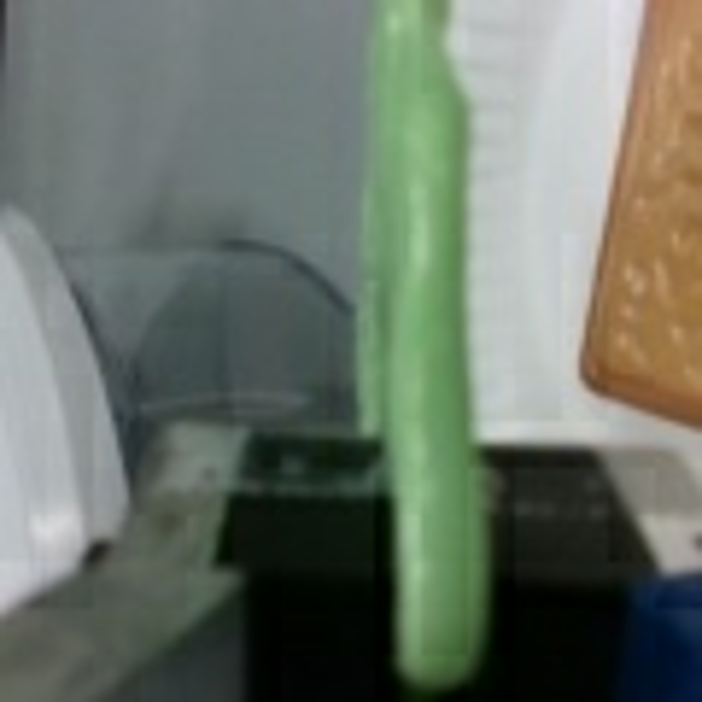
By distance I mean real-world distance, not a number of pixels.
dist the spot at [605, 312] to the spot at [119, 90]?
About 28.6 centimetres apart.
How much farther from the viewer is the spot at [8, 272] than the spot at [605, 312]?
I'd say 5.0 centimetres.
Which one is less deep in the scene, the spot at [517, 277] or the spot at [634, 359]?
Looks like the spot at [634, 359].
Please estimate how far the spot at [681, 160] lies from the spot at [8, 272].
Roughly 14.5 centimetres.
Which is closer: the spot at [119, 90], the spot at [681, 160]?
The spot at [681, 160] sits closer.
Tell me how far it is between the spot at [517, 277] and the spot at [634, 359].
Best guess: 4.6 centimetres.
For this image, determine the depth of the spot at [102, 348].
Its depth is about 20.2 centimetres.
